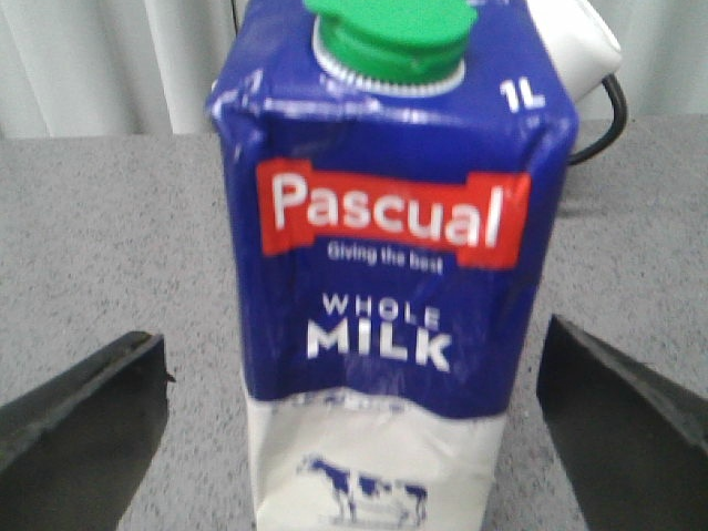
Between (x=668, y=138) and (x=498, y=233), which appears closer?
(x=498, y=233)

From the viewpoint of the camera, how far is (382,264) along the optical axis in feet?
0.391

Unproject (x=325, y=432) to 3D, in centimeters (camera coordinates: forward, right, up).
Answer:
(15.2, -0.8, -4.6)

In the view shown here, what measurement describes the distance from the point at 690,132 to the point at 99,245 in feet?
1.810

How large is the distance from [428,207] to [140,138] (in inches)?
19.55

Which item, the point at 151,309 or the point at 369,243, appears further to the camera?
the point at 151,309

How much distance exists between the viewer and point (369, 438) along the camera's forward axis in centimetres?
15.1

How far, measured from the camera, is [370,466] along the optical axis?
15.6cm

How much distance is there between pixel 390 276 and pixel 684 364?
0.255 meters

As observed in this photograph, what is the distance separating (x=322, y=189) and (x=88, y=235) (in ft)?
1.154

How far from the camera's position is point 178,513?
239 mm

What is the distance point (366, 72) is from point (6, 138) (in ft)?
1.845

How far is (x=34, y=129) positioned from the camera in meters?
0.534

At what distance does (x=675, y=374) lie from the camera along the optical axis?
0.972ft

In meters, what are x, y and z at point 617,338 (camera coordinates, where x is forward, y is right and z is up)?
(0.317, 0.152, -0.042)

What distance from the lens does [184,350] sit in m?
0.313

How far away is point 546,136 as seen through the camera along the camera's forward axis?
101 mm

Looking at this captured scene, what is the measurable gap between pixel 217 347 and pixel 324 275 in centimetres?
21.0

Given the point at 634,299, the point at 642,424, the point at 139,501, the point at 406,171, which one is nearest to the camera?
the point at 642,424

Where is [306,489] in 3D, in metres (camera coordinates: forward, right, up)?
(0.165, -0.014, -0.066)

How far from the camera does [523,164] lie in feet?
0.337

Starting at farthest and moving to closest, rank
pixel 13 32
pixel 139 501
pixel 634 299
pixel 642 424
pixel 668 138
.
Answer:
pixel 668 138, pixel 13 32, pixel 634 299, pixel 139 501, pixel 642 424

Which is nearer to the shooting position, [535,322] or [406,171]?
[406,171]
